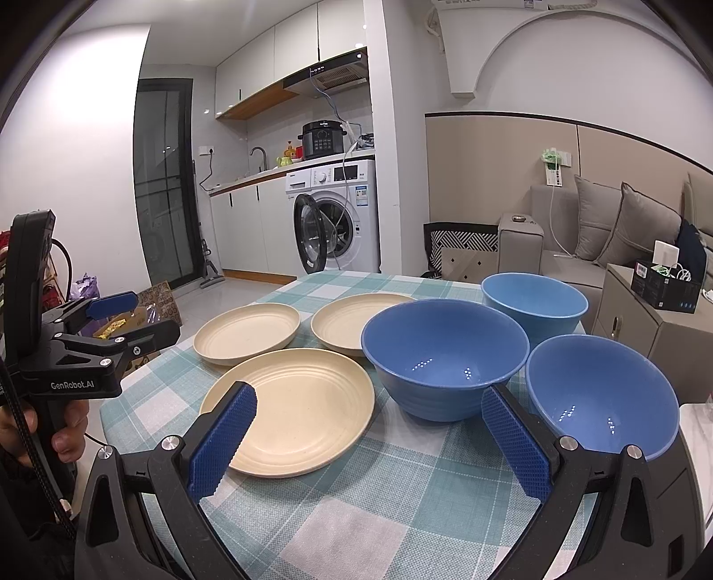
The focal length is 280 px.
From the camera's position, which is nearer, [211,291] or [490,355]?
[490,355]

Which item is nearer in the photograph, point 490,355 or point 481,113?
point 490,355

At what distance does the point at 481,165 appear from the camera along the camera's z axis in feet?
4.921

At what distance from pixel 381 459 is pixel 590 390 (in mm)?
234

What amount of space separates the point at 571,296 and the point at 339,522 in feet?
1.394

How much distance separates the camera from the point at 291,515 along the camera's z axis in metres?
0.169

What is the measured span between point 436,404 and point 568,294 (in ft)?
1.021

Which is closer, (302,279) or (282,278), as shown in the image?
(302,279)

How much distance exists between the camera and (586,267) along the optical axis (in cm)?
100.3

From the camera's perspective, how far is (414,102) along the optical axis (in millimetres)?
1333

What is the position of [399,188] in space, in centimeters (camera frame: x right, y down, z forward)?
(15.6, -62.5, 132.7)

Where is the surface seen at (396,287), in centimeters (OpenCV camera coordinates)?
(6.3, -5.0, 63.1)

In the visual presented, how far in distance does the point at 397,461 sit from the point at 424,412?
0.053m

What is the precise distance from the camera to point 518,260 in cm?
94.3

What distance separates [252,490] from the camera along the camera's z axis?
187 millimetres

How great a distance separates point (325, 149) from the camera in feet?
4.870

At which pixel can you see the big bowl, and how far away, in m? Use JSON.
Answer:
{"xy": [444, 357], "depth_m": 0.323}

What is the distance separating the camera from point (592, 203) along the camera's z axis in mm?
1009
